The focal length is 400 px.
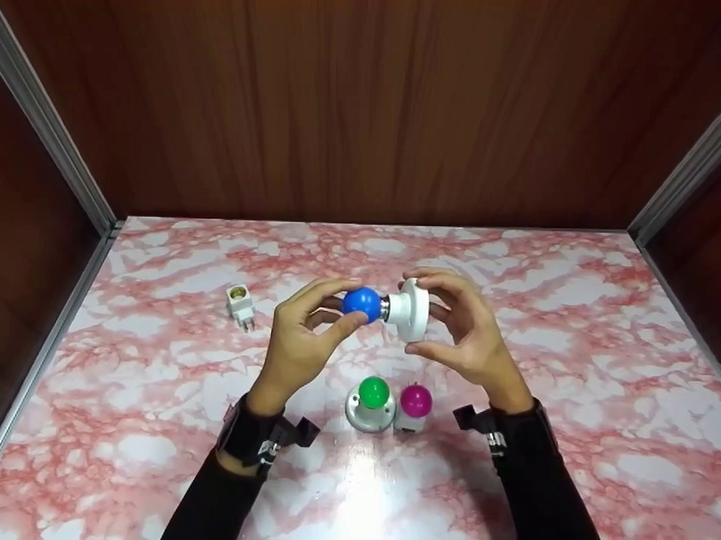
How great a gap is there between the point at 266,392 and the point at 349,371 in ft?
0.853

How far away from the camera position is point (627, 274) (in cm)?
83.4

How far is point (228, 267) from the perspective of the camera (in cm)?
77.4

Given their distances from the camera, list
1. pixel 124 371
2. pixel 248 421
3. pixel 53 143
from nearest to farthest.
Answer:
pixel 248 421 < pixel 124 371 < pixel 53 143

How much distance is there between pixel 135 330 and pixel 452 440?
552 millimetres

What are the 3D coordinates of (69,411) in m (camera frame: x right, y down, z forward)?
(-0.444, 0.216, 0.566)

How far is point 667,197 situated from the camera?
861 millimetres

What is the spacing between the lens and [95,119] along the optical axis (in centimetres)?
67.9

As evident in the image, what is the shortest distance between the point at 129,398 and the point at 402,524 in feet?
1.444

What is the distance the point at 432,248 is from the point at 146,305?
573 millimetres

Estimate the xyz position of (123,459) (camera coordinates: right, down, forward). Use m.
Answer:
(-0.337, 0.270, 0.533)

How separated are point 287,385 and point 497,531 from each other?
1.161ft

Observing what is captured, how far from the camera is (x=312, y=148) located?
2.494ft

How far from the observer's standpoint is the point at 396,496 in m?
0.535

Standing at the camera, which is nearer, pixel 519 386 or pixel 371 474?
pixel 519 386

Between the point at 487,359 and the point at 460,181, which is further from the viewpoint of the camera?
the point at 460,181

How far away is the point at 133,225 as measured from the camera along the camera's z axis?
0.826m

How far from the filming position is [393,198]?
0.852 m

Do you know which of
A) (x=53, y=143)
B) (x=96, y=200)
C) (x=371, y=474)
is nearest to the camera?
(x=371, y=474)

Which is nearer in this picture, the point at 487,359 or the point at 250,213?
the point at 487,359

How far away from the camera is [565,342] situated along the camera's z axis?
71.3 cm

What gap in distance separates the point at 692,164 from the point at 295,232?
2.545 ft

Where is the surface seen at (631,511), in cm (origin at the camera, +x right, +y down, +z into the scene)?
(35.8, 32.0, 55.6)
